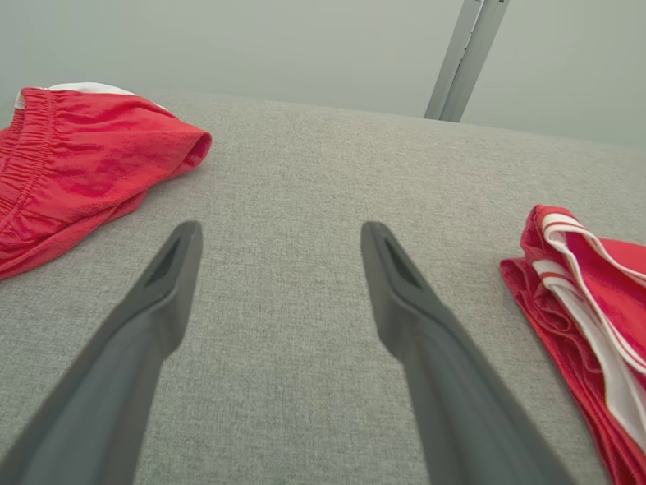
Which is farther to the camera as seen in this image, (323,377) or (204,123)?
(204,123)

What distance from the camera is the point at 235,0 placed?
629 mm

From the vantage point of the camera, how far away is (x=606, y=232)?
0.335 metres

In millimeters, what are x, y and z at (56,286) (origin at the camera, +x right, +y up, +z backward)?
(-145, -25, -202)

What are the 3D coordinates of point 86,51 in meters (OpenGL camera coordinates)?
(-0.426, 0.346, -0.647)

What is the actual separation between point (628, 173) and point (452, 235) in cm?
27.1

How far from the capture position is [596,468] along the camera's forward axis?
0.654 ft

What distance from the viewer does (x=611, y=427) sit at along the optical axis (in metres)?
0.204

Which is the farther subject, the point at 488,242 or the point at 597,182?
the point at 597,182

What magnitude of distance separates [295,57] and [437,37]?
0.814 feet

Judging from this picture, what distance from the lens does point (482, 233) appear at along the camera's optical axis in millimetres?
304

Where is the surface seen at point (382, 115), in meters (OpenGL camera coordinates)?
(0.069, 0.148, -0.473)

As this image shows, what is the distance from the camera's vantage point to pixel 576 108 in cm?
82.4

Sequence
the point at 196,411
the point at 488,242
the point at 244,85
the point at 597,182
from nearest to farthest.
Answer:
the point at 196,411 < the point at 488,242 < the point at 597,182 < the point at 244,85

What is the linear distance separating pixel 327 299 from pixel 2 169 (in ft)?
0.673

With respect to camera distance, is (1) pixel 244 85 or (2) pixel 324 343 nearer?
(2) pixel 324 343

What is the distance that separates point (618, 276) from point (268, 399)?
19.8 centimetres

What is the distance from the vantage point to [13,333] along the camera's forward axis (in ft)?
0.589

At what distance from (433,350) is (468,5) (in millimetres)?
770

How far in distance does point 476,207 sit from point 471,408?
283 mm

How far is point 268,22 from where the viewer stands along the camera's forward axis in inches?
25.90

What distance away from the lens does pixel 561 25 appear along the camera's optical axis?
2.353ft

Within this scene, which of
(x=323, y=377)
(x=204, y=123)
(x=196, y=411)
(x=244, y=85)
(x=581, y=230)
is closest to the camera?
(x=196, y=411)
